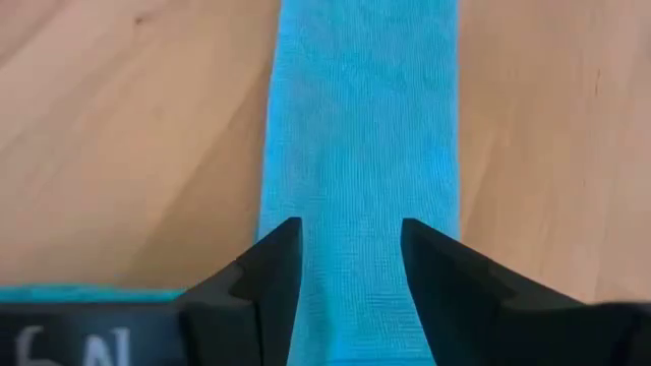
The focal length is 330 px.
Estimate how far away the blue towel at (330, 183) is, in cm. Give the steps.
True span ~ 10.5 cm
Edges: (262, 183), (458, 183)
Span in pixels = 458 - 262 = 196 px
Depth = focal length * true span / span in pixels = 330 * 10.5 / 196 = 17.7 cm
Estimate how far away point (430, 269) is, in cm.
8.3
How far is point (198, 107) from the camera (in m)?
0.164
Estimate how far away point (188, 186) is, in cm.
15.3
